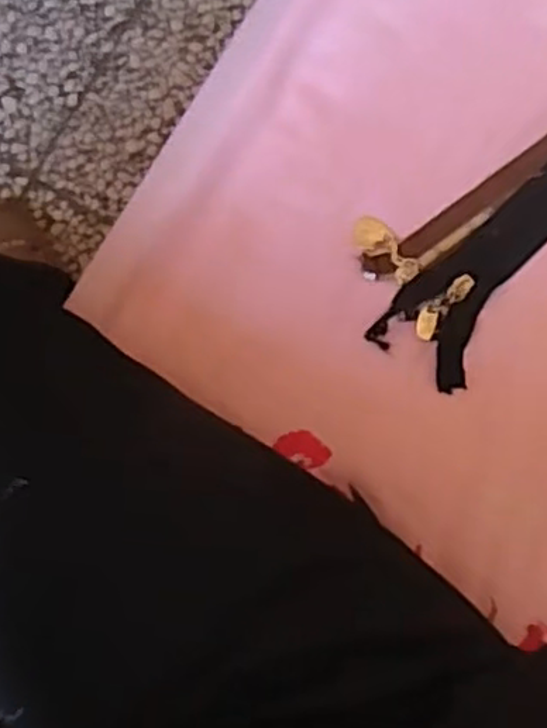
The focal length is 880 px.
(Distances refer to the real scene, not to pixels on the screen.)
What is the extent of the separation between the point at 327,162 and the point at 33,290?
19.4cm

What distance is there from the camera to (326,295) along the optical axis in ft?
1.72

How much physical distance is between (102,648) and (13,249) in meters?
0.57

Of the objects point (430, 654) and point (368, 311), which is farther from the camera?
point (368, 311)

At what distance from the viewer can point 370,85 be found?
0.53m

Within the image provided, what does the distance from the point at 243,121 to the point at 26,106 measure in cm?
52.7

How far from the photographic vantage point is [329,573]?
42.3cm

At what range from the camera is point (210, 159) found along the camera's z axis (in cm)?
53.1

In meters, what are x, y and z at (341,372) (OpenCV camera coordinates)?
(0.039, 0.004, 0.523)

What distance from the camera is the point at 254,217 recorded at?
52.9 cm

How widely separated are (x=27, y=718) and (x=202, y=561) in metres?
0.11

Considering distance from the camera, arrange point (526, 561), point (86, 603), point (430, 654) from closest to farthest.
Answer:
1. point (430, 654)
2. point (86, 603)
3. point (526, 561)

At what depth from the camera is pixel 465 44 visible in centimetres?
52.1

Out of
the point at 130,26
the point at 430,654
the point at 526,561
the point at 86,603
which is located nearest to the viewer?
the point at 430,654

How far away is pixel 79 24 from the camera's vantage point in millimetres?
975

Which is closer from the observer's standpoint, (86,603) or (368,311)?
(86,603)

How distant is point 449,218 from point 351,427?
0.14 metres

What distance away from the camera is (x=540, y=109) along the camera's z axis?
522 millimetres

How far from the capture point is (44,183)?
0.97 meters

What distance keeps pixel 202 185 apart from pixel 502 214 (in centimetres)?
17.7

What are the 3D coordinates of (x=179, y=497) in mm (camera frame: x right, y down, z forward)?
(-50, 71, 470)

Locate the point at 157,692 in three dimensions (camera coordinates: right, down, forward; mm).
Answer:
(-51, 141, 383)

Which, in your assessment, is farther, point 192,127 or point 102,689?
point 192,127
